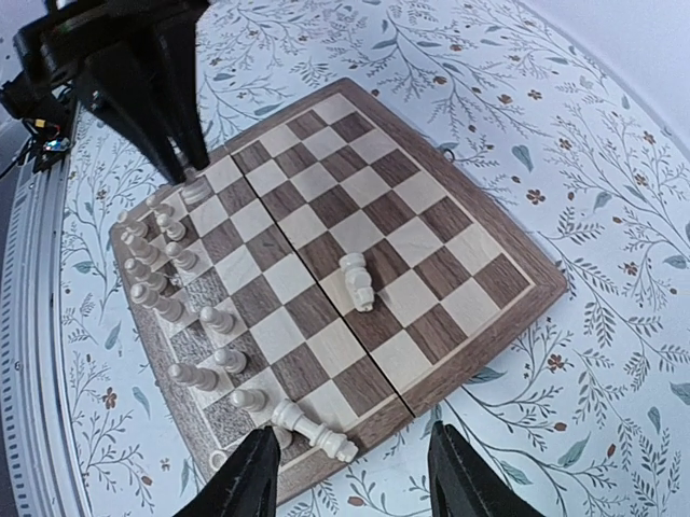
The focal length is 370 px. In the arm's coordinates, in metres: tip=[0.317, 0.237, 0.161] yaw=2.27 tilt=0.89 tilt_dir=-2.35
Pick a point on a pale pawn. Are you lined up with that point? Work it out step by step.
Pale pawn: pixel (233, 361)
Where the gripper would land if lowered vertically: (375, 430)
Offset right in the picture ~ -0.090 m
Offset up in the picture ~ 0.044 m
Picture right, in the arm's axes = (cos(yaw), sin(yaw)) = (cos(2.27), sin(2.27)) = (-0.644, 0.765)
Picture up, in the arm's axes = (-sin(yaw), cos(yaw)) = (-0.765, -0.644)
Move = offset right * picture right + offset up * picture up = -0.090 * (-0.644, 0.765) + 0.044 * (-0.765, -0.644) = (0.024, -0.097) m
Goal = tip + move = (0.317, 0.237) + (0.024, -0.097) = (0.341, 0.140) m
Length of the move = sqrt(0.024**2 + (-0.097)**2) = 0.100 m
Lined up (within 0.02 m)? 0.100 >= 0.02, so no
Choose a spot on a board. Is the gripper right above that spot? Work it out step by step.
Board: pixel (331, 178)
Where the gripper would land if lowered vertically: (375, 430)
Offset right in the picture ~ -0.027 m
Offset up in the picture ~ 0.190 m
Picture right, in the arm's axes = (cos(yaw), sin(yaw)) = (cos(2.27), sin(2.27)) = (-0.644, 0.765)
Picture up, in the arm's axes = (-sin(yaw), cos(yaw)) = (-0.765, -0.644)
Move = offset right * picture right + offset up * picture up = -0.027 * (-0.644, 0.765) + 0.190 * (-0.765, -0.644) = (-0.128, -0.143) m
Goal = tip + move = (0.317, 0.237) + (-0.128, -0.143) = (0.189, 0.094) m
Length of the move = sqrt((-0.128)**2 + (-0.143)**2) = 0.192 m
Lined up (within 0.02 m)? 0.192 >= 0.02, so no
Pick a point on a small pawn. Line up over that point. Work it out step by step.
Small pawn: pixel (183, 257)
Where the gripper would land if lowered vertically: (375, 430)
Offset right in the picture ~ -0.141 m
Offset up in the picture ~ 0.123 m
Picture right, in the arm's axes = (cos(yaw), sin(yaw)) = (cos(2.27), sin(2.27)) = (-0.644, 0.765)
Picture up, in the arm's axes = (-sin(yaw), cos(yaw)) = (-0.765, -0.644)
Move = offset right * picture right + offset up * picture up = -0.141 * (-0.644, 0.765) + 0.123 * (-0.765, -0.644) = (-0.003, -0.187) m
Goal = tip + move = (0.317, 0.237) + (-0.003, -0.187) = (0.314, 0.050) m
Length of the move = sqrt((-0.003)**2 + (-0.187)**2) = 0.187 m
Lined up before moving (within 0.02 m)? 0.187 >= 0.02, so no
